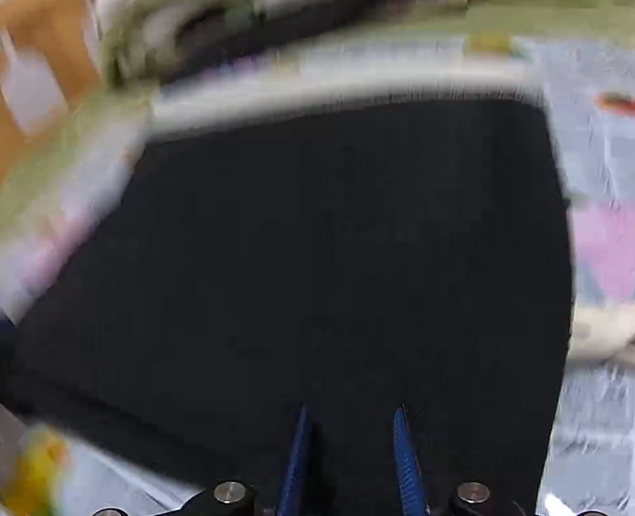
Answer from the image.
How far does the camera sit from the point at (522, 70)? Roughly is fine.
approx. 33 centimetres

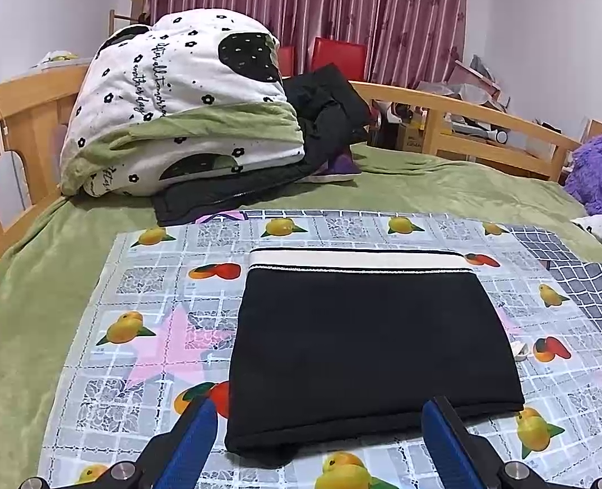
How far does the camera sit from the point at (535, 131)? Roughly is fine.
approx. 114 centimetres

